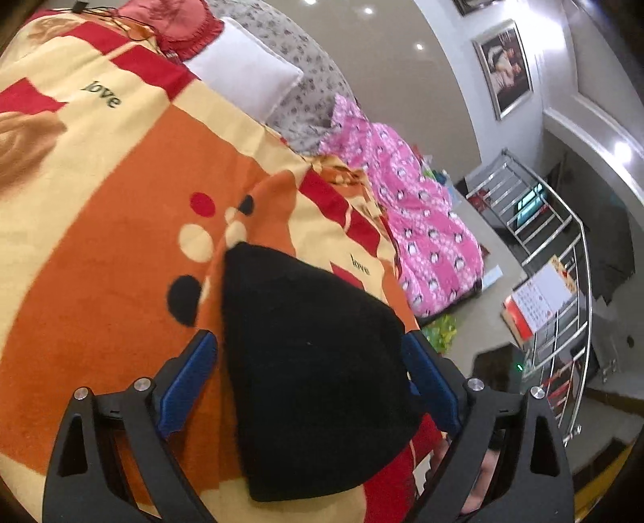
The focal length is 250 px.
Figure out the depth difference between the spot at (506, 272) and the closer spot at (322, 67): Around 0.628 m.
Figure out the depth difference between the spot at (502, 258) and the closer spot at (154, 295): Around 1.370 m.
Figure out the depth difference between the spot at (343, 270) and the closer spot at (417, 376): Around 0.280 m.
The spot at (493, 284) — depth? Around 1.477 m.
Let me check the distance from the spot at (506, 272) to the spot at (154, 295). Around 2.047 m.
